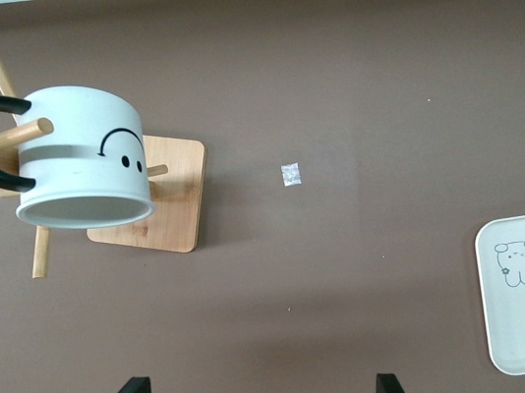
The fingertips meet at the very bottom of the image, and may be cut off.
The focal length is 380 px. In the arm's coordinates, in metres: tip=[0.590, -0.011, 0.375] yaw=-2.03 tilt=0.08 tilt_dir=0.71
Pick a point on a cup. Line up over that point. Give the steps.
Cup: pixel (84, 157)
Spot straight below the gripper: (302, 267)
Gap right in the picture ≈ -0.138 m
Gap up in the picture ≈ 0.117 m
Picture right, in the arm's axes = (cos(yaw), sin(yaw)) = (cos(-2.03), sin(-2.03)) = (-0.443, -0.896)
Picture up, in the arm's axes = (-sin(yaw), cos(yaw)) = (0.896, -0.443)
Move = gap right · picture right + gap up · picture up = -0.138 · (-0.443, -0.896) + 0.117 · (0.896, -0.443) = (0.166, 0.072) m
New position = tip + move = (0.590, -0.011) + (0.166, 0.072) = (0.756, 0.061) m
Length of the move = √(0.166² + 0.072²) = 0.181 m
Already lined up (within 0.02 m)? 0.181 ≥ 0.02, so no
